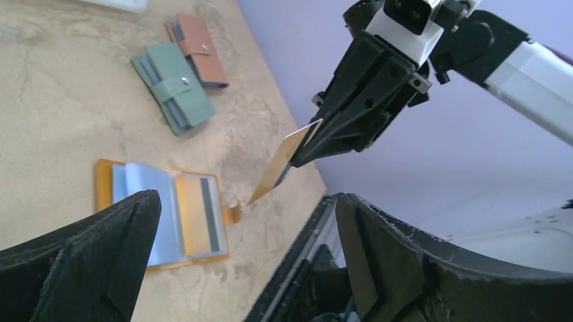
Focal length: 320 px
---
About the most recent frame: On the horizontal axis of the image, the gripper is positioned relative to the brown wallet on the right.
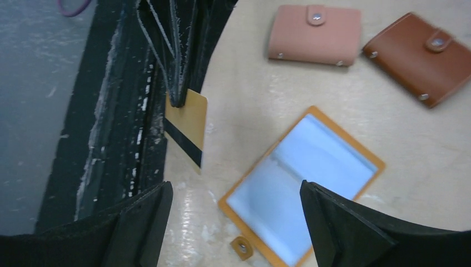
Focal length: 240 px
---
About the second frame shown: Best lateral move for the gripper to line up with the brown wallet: right.
